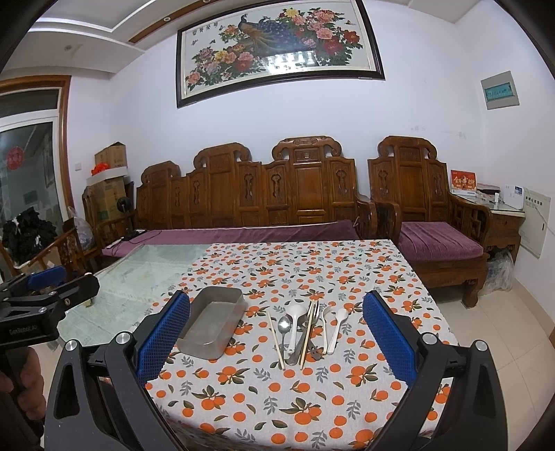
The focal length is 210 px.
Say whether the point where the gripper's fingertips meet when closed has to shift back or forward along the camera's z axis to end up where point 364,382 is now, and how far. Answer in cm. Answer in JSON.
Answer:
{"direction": "forward", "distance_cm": 16.4}

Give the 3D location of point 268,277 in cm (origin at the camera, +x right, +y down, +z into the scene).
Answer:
(-2.6, 14.3, 69.4)

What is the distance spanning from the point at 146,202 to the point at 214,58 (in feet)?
5.08

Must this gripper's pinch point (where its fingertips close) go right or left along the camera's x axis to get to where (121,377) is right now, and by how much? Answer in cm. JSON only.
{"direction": "left", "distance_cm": 5.3}

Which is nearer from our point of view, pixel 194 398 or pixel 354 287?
pixel 194 398

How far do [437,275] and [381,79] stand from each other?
1.47 m

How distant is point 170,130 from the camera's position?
1690mm

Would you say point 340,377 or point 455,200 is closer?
point 340,377

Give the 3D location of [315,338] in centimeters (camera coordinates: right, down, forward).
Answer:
(8.6, 22.7, 42.4)

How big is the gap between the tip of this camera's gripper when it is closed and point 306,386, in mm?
302

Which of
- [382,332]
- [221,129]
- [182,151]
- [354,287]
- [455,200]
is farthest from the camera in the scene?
[182,151]

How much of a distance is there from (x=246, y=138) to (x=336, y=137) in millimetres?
715

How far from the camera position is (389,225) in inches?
40.99

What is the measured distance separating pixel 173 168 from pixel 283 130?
1.07 meters

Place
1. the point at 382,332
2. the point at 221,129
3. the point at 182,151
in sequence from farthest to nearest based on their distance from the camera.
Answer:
1. the point at 182,151
2. the point at 221,129
3. the point at 382,332

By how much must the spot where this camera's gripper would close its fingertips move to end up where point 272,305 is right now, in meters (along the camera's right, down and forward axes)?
(-0.010, 0.155, 0.428)

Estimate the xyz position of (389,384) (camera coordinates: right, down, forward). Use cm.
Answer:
(20.3, 27.0, 27.3)

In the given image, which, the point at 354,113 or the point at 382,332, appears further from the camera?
the point at 354,113

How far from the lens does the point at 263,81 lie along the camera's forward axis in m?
1.39

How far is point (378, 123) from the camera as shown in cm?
133.7

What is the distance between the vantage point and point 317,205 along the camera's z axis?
1529 millimetres

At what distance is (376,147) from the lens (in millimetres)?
1401

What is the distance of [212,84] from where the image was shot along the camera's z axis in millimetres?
1467

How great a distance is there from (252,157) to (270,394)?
1.62 meters

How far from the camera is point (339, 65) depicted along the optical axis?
4.027 feet

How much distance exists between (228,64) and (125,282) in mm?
1800

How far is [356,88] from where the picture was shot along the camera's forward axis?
128.2 centimetres
